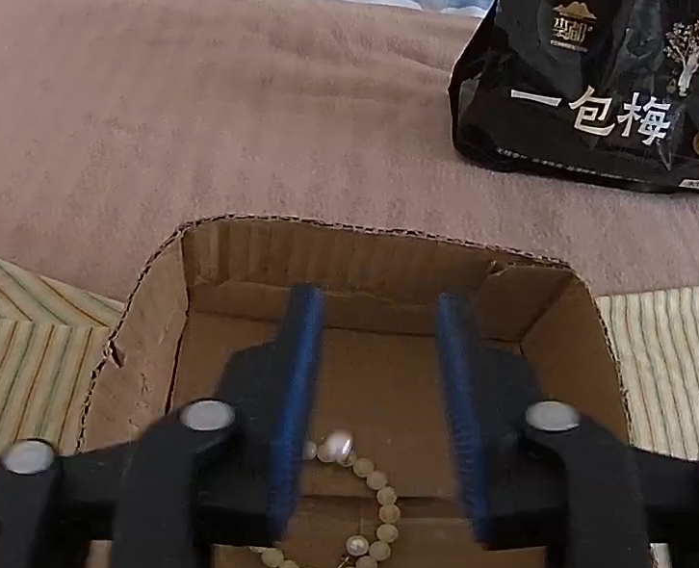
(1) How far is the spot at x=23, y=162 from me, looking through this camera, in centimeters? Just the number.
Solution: 29.4
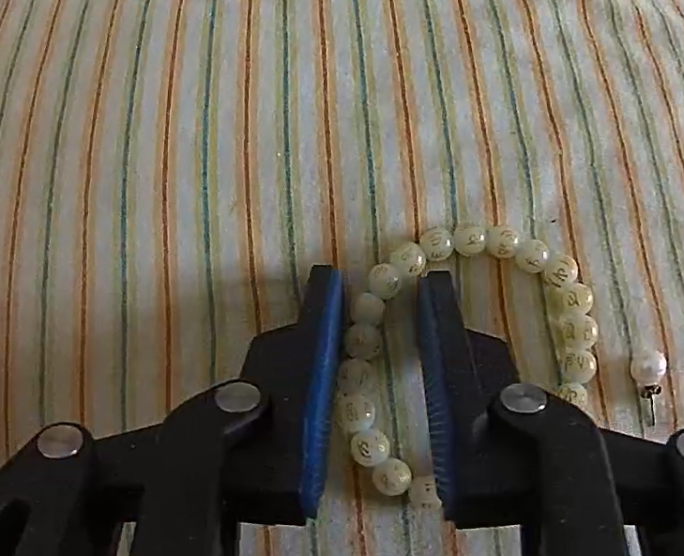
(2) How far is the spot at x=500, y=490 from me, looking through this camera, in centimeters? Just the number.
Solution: 7.0
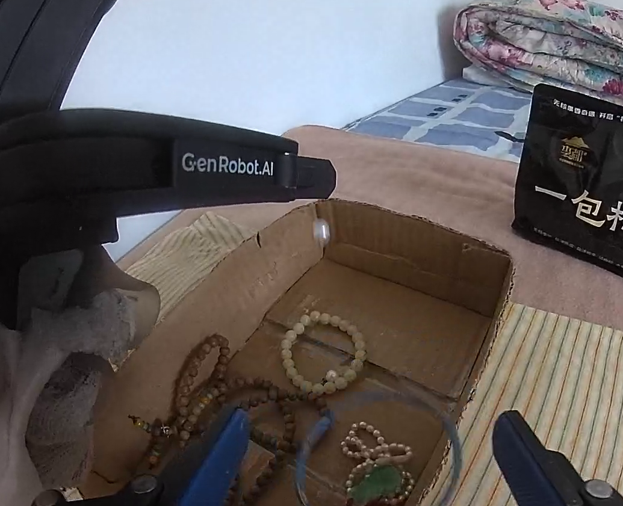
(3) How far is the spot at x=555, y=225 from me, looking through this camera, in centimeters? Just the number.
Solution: 28.6
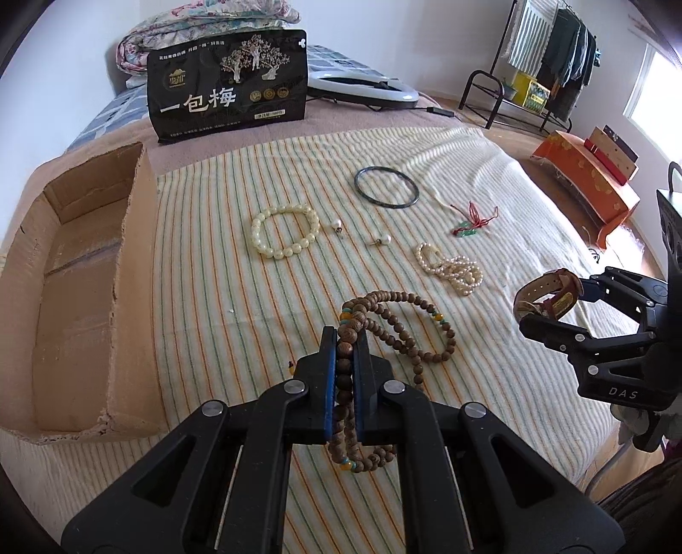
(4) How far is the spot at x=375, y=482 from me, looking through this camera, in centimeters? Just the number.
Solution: 11.6
